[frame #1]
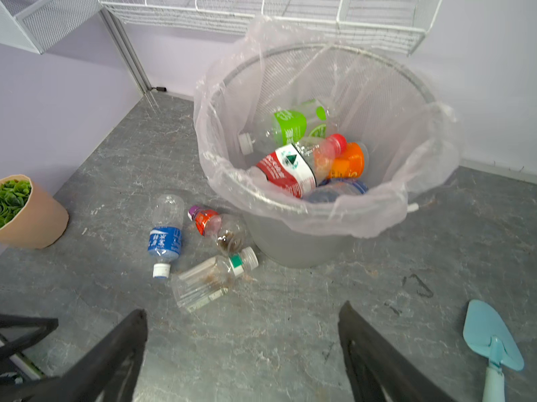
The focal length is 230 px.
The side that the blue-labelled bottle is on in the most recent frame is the left.
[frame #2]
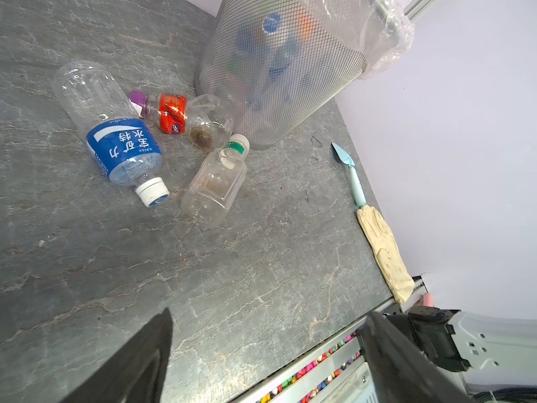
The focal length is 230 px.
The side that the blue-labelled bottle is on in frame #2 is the left.
